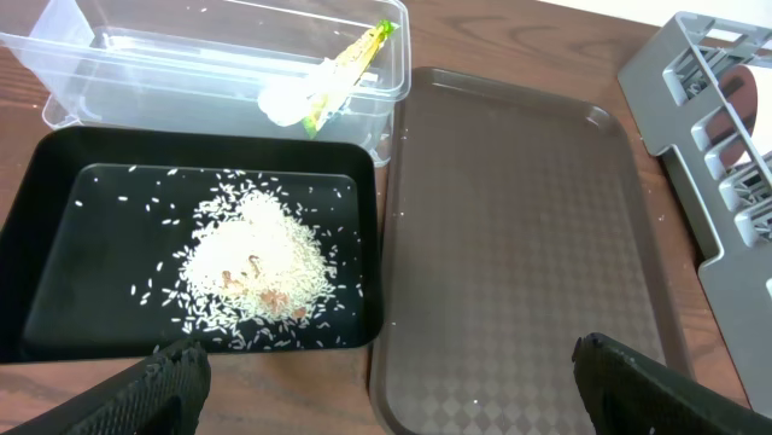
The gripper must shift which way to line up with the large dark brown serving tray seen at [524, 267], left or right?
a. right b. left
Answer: a
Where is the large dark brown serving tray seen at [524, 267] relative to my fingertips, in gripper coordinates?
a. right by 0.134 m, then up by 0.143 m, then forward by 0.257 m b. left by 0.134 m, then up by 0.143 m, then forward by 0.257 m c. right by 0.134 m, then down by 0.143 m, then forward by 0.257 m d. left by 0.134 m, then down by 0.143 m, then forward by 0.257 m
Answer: c
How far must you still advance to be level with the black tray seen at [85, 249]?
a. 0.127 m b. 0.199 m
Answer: b
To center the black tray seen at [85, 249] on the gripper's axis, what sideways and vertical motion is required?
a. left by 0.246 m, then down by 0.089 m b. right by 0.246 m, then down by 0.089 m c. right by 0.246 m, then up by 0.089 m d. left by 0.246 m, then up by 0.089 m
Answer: a
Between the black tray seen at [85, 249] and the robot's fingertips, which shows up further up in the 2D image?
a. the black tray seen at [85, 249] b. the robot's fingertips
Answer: a
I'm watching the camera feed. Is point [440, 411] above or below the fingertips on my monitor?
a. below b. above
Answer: a
